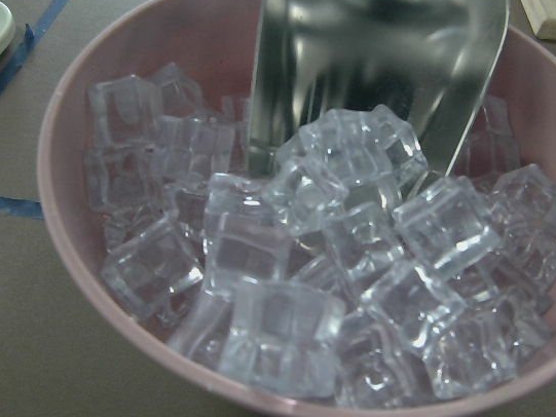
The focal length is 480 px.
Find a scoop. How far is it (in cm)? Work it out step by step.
Pixel: (383, 13)
Opposite edges: (257, 49), (500, 50)
Apparent size = √((500 − 257)² + (50 − 49)²) = 243 px
Real size ≈ 10.2 cm
Depth = focal length × real size / apparent size = 480 × 10.2 / 243 = 20.1 cm
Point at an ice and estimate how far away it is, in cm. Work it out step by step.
Pixel: (279, 350)
Opposite edges: (231, 325), (333, 349)
Apparent size = √((333 − 231)² + (349 − 325)²) = 105 px
Real size ≈ 3.2 cm
Depth = focal length × real size / apparent size = 480 × 3.2 / 105 = 14.6 cm
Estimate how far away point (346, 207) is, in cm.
17.9
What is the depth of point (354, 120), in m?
0.193
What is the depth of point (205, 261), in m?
0.167
